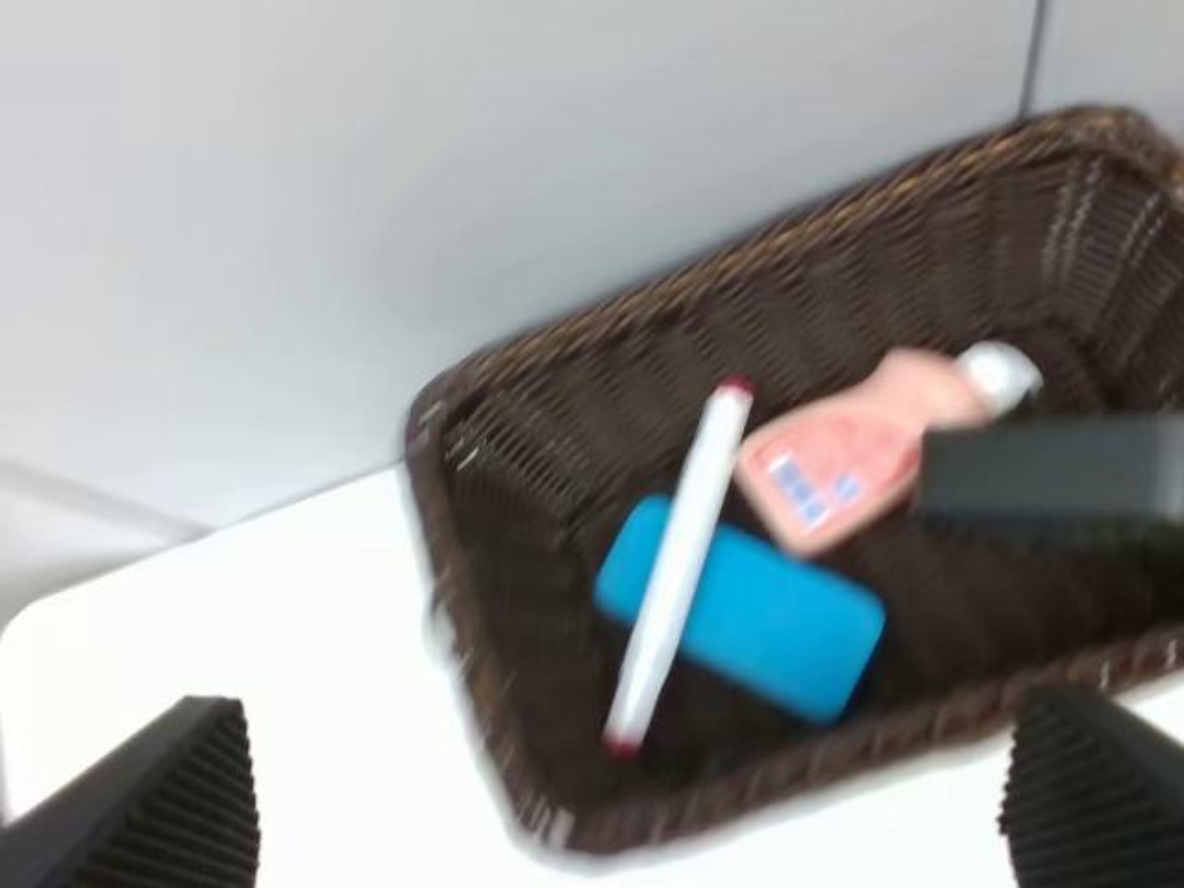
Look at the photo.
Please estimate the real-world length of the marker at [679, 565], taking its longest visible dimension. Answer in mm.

148

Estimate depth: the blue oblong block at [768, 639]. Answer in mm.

429

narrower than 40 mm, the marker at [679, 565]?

yep

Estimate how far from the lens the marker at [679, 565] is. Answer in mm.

424

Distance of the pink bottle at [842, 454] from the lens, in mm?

430

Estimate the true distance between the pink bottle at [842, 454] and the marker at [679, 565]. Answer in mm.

76

